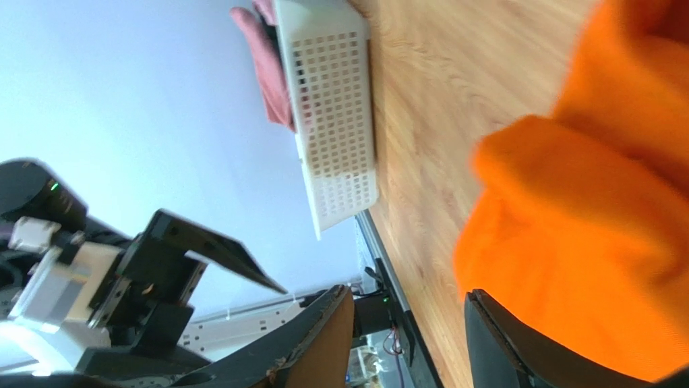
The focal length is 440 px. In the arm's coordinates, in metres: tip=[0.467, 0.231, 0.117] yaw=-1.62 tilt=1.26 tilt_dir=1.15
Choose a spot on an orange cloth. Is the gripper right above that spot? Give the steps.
Orange cloth: pixel (652, 241)
Going straight down, the gripper lands at: (641, 241)
Error right in the picture ≈ 0.019 m
Error up in the picture ≈ 0.014 m
Picture right, in the arm's axes = (cos(yaw), sin(yaw)) = (cos(-1.62), sin(-1.62)) = (-0.049, -0.999)
Picture up, in the arm's axes = (-sin(yaw), cos(yaw)) = (0.999, -0.049)
Move = error right × picture right + error up × picture up = 0.019 × (-0.049, -0.999) + 0.014 × (0.999, -0.049) = (0.013, -0.020) m
Goal = tip + move = (0.467, 0.231) + (0.013, -0.020) = (0.480, 0.211) m
Length of the move = √(0.013² + (-0.020)²) = 0.024 m
Lined up (within 0.02 m)? 0.024 ≥ 0.02, so no
